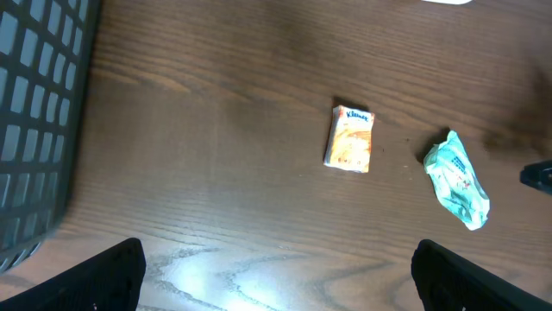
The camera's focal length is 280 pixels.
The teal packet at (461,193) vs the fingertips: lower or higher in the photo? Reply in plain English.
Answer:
The teal packet at (461,193) is higher in the photo.
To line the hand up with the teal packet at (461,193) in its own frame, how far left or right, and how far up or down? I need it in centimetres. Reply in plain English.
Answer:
It's 22.8 cm to the right and 12.3 cm down in the gripper's frame.
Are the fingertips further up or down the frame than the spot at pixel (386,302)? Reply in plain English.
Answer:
The fingertips are further up in the frame.
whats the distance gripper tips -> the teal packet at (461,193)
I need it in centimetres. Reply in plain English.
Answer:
It's 34.0 cm.
